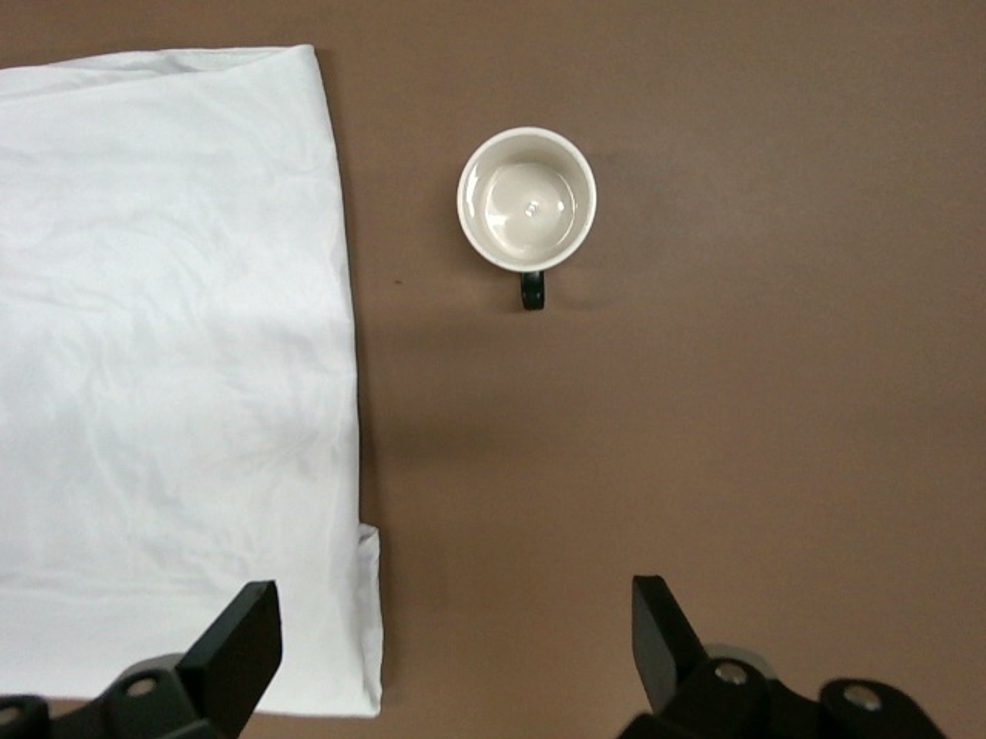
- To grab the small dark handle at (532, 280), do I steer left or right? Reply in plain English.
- With respect to the fingers, the small dark handle at (532, 280) is located on the right.
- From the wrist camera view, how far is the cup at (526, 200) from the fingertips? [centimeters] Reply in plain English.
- Right now, the cup at (526, 200) is 37.3 cm from the gripper tips.
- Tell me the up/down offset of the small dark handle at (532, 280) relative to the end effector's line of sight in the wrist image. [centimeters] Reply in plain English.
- Seen from the wrist camera, the small dark handle at (532, 280) sits off the gripper axis vertically, at 9.4 cm up.
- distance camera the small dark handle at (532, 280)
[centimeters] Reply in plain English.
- The estimated depth of the small dark handle at (532, 280) from the camera is 43.9 cm.
